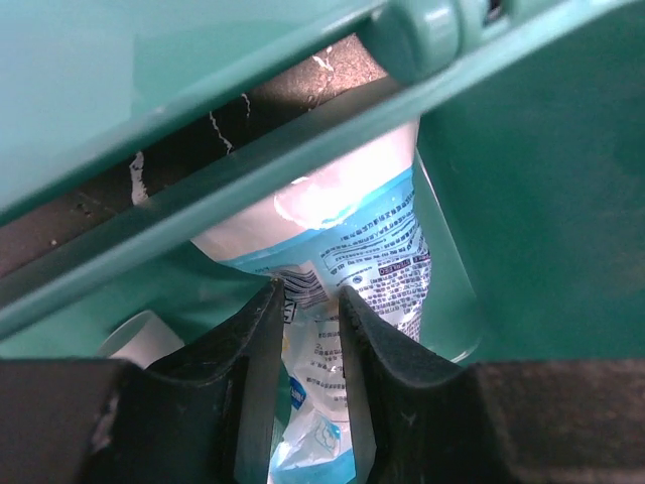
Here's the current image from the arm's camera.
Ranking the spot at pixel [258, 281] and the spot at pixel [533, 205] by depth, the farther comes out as the spot at pixel [258, 281].
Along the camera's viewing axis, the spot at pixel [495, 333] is 20 cm out.
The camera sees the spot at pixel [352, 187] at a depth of 12 cm.
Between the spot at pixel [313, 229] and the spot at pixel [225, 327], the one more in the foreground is the spot at pixel [225, 327].
